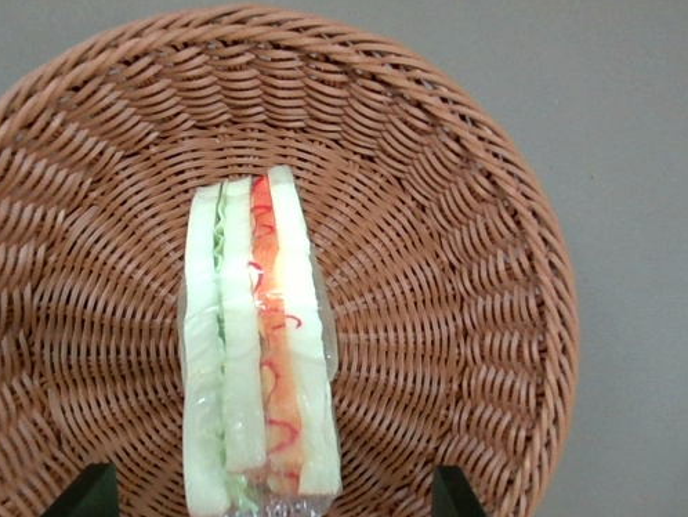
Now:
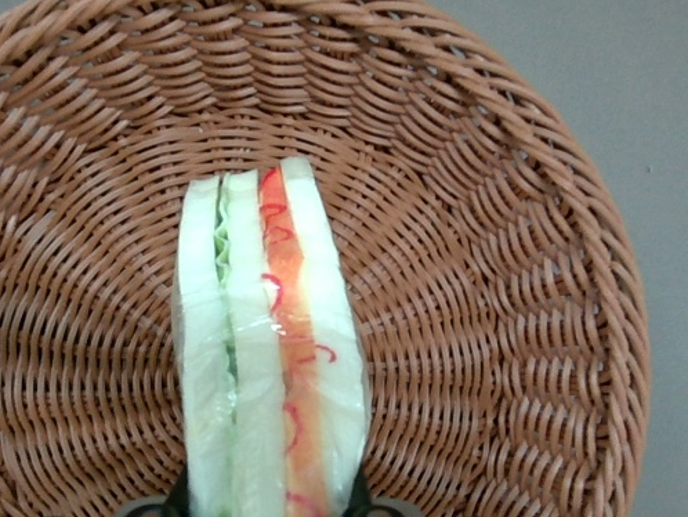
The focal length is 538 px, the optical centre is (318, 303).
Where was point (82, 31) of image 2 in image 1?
[127, 63]
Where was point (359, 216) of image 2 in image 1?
[348, 213]
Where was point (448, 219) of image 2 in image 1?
[421, 216]
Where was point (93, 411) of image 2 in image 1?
[126, 372]
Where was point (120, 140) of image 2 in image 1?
[151, 148]
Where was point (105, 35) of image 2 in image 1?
[145, 66]
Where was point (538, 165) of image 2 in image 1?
[489, 174]
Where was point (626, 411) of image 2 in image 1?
[558, 372]
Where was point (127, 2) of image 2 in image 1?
[165, 42]
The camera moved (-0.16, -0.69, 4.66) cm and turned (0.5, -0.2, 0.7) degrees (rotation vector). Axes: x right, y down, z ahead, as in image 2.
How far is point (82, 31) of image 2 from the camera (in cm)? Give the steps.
In image 1: (127, 63)
Lens distortion: small
With the camera's turn undone = (127, 63) rotated by (-0.5, 0.2, -0.7) degrees = (127, 71)
Disparity in x = 127 - 82 = 45 px
Pixels from centre = 127 - 318 = -191 px
Depth = (focal length · move right - pixels from centre · move ahead) / disparity = (538 · (-0.16) - (-191) · 4.66) / 45 = (-86.08 - (-890.06)) / 45 = 803.98 / 45 = 17.9 cm
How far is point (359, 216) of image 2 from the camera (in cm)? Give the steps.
In image 1: (348, 213)
Lens distortion: small
With the camera's turn undone = (348, 213) rotated by (-0.5, 0.2, -0.7) degrees = (349, 217)
Disparity in x = 349 - 359 = -10 px
Pixels from centre = 349 - 318 = 31 px
Depth = (focal length · move right - pixels from centre · move ahead) / disparity = (538 · (-0.16) - 31 · 4.66) / (-10) = (-86.08 - 144.46) / (-10) = -230.54 / (-10) = 23.1 cm
